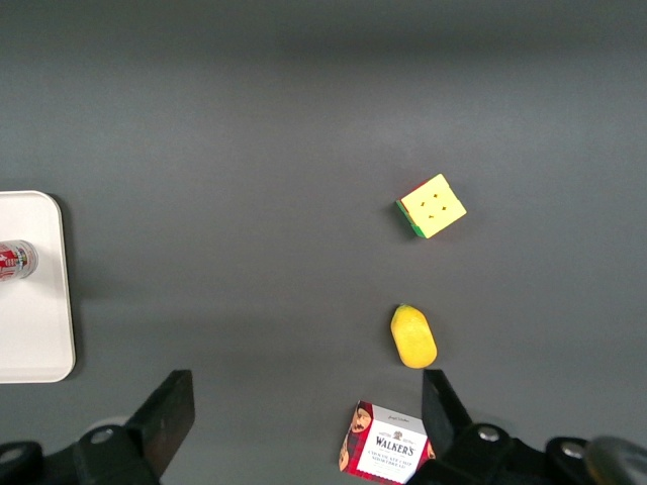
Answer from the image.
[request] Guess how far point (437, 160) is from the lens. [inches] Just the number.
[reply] 20.1
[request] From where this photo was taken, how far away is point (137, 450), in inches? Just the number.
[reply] 4.1
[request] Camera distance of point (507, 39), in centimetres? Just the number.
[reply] 49.5
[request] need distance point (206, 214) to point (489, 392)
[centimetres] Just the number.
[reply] 45.7
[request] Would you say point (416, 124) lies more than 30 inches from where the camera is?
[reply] no
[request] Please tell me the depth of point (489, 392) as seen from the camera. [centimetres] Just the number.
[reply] 53.4
